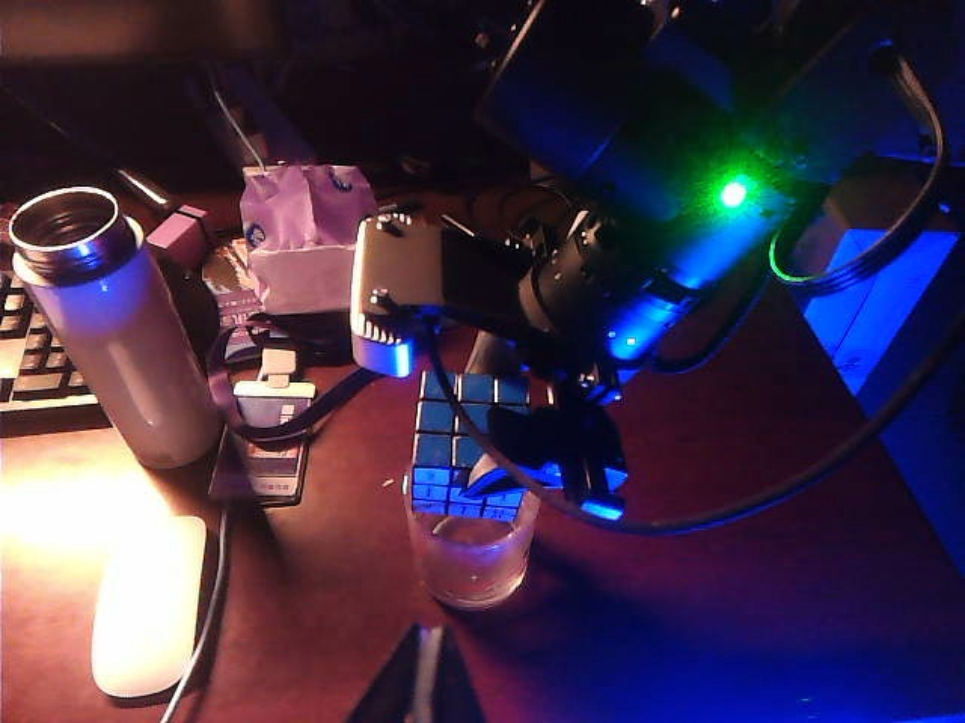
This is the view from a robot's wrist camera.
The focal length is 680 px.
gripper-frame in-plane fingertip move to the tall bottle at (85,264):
20.9 centimeters left and 5.0 centimeters down
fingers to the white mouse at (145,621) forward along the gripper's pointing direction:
21.7 centimeters
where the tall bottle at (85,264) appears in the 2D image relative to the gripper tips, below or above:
above
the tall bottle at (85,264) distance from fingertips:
34.9 centimeters
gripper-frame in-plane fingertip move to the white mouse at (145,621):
20.1 centimeters left and 25.4 centimeters down
